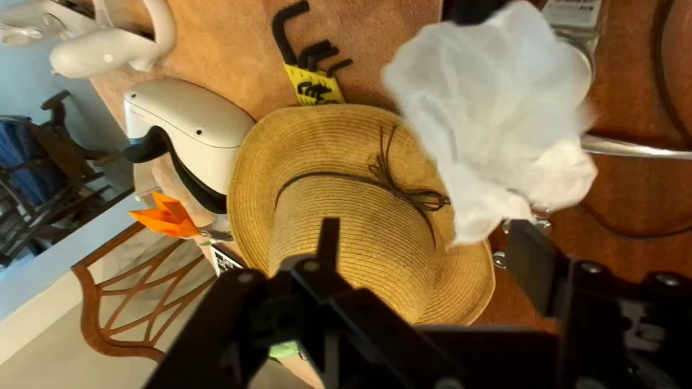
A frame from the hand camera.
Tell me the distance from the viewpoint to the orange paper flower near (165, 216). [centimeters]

Close to 46 cm.

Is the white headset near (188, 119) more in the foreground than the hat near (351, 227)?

No.

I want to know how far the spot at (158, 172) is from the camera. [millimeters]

511 mm or so.

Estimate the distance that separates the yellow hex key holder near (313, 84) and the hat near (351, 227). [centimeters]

It comes to 15 cm.

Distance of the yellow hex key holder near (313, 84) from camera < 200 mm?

No.

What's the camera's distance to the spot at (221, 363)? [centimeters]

It's roughly 8 cm from the lens.

